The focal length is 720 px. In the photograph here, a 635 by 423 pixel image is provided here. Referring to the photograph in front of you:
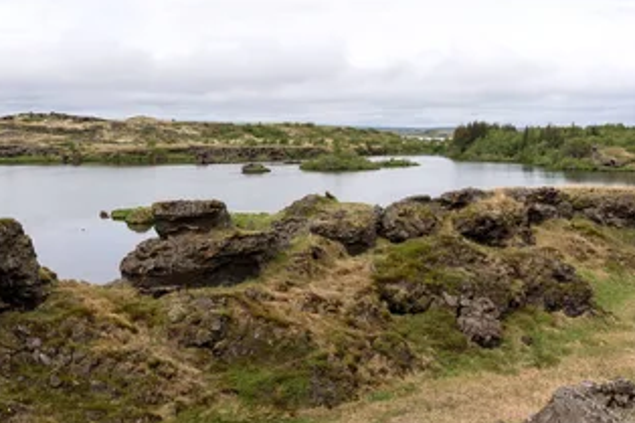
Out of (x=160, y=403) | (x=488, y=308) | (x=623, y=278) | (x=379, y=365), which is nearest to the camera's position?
(x=160, y=403)

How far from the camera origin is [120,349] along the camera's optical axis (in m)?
29.8

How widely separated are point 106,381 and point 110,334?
8.98 ft

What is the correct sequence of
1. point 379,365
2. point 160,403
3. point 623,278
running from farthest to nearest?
point 623,278 → point 379,365 → point 160,403

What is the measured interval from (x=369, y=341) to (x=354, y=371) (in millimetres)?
2664

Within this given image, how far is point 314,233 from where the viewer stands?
45186mm

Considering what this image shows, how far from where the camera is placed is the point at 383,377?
33.4 meters

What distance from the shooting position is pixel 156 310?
33051 mm

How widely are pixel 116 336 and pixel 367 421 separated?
35.5ft

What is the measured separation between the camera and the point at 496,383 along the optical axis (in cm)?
3422

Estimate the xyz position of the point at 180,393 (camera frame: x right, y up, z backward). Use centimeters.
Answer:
(-546, -720, -2889)

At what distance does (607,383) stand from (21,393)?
2008 cm

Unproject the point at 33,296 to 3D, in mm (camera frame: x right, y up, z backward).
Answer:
(-12739, -3845, -31571)

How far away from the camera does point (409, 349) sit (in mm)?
35798

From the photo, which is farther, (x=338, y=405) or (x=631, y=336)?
(x=631, y=336)

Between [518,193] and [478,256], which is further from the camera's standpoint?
[518,193]

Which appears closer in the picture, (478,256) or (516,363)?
(516,363)

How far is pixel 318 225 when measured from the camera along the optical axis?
45778mm

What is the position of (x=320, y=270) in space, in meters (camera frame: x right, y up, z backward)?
(0.06, -3.24, -41.15)

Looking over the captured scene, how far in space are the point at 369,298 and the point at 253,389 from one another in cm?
1018

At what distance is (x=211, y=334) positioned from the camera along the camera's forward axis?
3180 centimetres

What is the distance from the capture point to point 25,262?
31706 mm

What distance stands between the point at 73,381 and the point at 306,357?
32.5 feet
